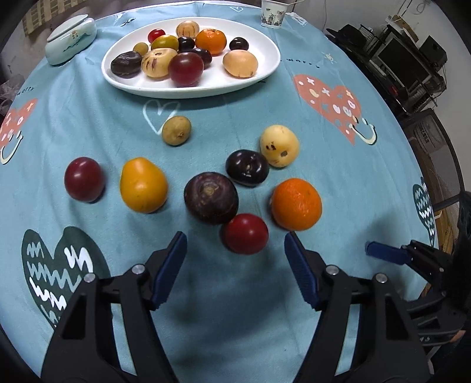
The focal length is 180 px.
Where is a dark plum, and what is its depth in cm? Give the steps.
Pixel: (247, 168)
Edges: (225, 162), (268, 172)
Apparent size = sqrt((268 - 225)^2 + (172 - 162)^2) = 44 px
Real size ≈ 3.6 cm
Distance = focal length * real size / apparent size = 180 * 3.6 / 44 = 14.7 cm
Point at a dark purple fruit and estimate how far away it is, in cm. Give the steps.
Pixel: (211, 197)
Edges: (184, 198), (238, 198)
Apparent size = 238 - 184 = 54 px
Real size ≈ 4.1 cm
Distance = focal length * real size / apparent size = 180 * 4.1 / 54 = 13.7 cm
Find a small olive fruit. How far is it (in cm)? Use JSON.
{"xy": [176, 130], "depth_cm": 14.3}
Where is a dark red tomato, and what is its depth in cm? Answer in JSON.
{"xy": [84, 179], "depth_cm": 10.4}
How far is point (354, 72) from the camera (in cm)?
30.9
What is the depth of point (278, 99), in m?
0.207
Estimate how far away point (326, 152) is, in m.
0.196
